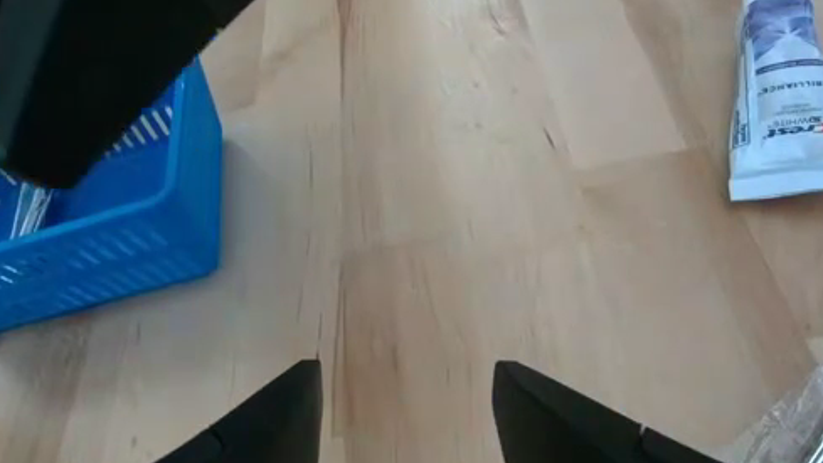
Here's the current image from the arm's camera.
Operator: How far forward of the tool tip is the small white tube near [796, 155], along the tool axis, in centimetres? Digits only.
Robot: 8.2
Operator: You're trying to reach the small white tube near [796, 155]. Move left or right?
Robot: right
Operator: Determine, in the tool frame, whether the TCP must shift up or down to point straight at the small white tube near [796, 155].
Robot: up
